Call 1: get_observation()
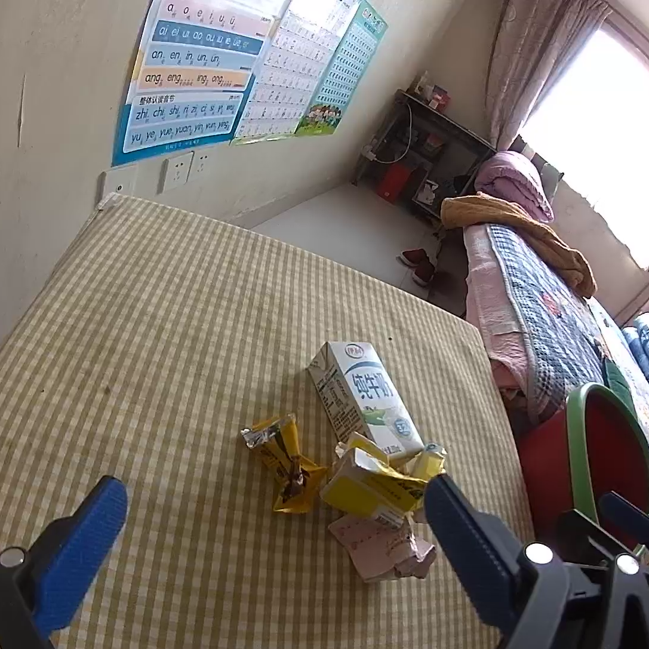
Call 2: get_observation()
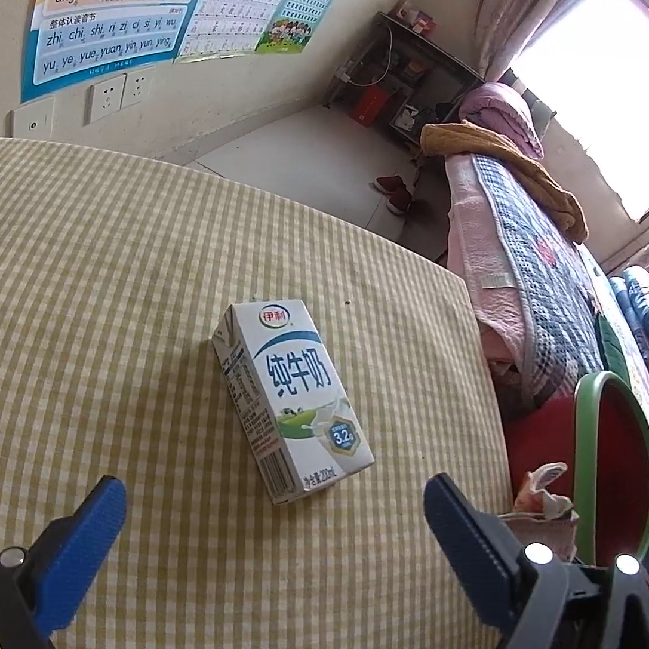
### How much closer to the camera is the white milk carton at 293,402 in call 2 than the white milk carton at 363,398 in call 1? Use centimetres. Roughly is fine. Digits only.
9

